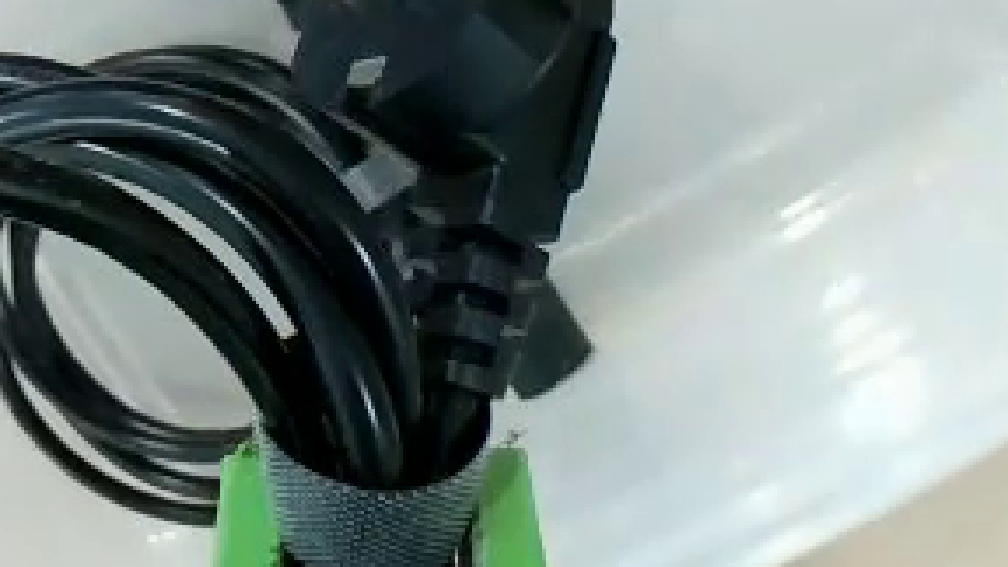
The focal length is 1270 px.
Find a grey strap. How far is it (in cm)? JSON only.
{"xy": [369, 537], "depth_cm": 13.0}
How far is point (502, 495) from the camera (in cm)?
13.8
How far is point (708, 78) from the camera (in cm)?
30.9
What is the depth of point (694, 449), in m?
0.260
